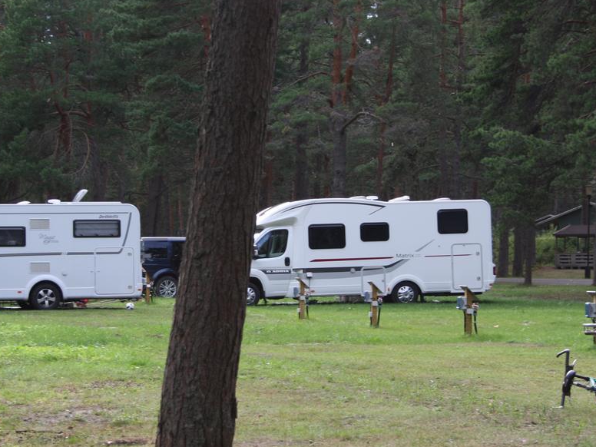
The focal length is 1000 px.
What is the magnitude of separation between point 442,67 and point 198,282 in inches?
1422

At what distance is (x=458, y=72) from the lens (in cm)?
4048

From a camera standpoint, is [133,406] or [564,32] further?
[564,32]

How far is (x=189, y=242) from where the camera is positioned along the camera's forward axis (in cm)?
518

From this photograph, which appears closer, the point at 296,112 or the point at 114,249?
the point at 114,249

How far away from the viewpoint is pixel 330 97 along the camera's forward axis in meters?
35.6

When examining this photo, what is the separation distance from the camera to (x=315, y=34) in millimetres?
36151

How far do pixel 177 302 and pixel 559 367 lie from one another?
8.19 metres

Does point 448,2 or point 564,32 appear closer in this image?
point 564,32

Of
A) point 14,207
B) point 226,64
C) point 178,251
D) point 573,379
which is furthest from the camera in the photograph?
point 178,251

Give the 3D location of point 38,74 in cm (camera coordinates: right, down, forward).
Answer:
(-1065, -609, 4102)

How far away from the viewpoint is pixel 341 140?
114 ft

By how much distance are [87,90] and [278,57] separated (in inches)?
337

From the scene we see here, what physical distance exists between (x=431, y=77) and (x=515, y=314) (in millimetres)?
17966

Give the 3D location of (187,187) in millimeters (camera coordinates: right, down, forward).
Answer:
(-5563, -1804, 50632)

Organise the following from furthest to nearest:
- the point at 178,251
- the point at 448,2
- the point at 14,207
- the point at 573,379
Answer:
the point at 448,2, the point at 178,251, the point at 14,207, the point at 573,379

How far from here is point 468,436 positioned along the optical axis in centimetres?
775

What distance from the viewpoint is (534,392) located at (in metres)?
10.1

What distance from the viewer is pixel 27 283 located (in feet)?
77.4

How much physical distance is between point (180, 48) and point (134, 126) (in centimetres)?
558

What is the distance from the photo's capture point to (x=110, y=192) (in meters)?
60.7

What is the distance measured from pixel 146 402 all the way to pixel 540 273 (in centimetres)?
5602

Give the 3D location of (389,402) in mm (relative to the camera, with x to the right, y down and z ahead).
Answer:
(864, 1687, 9465)
